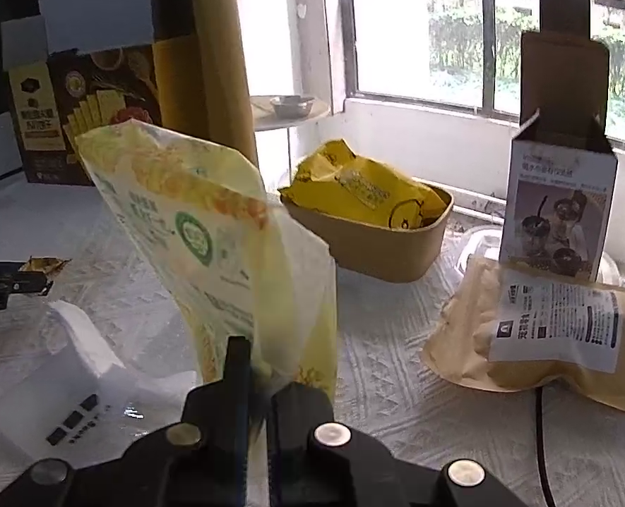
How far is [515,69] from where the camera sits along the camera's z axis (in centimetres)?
170.8

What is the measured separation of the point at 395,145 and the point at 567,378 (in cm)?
199.3

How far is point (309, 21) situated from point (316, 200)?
6.632 ft

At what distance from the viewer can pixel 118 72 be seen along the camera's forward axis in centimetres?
50.9

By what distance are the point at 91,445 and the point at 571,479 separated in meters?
0.304

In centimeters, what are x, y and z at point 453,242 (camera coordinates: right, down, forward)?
(15.2, -1.0, 45.0)

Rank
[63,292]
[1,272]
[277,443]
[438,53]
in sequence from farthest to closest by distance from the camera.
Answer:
[438,53] → [63,292] → [1,272] → [277,443]

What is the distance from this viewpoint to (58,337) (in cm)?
33.0

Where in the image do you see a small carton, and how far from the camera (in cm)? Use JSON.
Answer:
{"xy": [562, 192], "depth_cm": 30.2}

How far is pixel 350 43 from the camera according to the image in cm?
213.8

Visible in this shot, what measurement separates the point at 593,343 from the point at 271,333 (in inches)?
9.69

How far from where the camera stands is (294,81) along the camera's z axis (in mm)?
2238

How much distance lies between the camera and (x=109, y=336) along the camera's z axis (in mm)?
335

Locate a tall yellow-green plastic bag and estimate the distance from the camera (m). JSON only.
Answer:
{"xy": [219, 255], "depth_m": 0.114}

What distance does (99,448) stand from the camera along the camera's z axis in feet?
0.780

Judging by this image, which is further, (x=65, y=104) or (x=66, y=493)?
(x=65, y=104)

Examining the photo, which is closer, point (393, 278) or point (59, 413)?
point (59, 413)

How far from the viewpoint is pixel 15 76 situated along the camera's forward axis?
54.6 cm

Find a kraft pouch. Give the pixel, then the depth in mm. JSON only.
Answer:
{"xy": [558, 333], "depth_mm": 257}

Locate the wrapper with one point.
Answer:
(44,265)

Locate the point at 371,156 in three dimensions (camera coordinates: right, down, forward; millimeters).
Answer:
(319, -507, 2235)
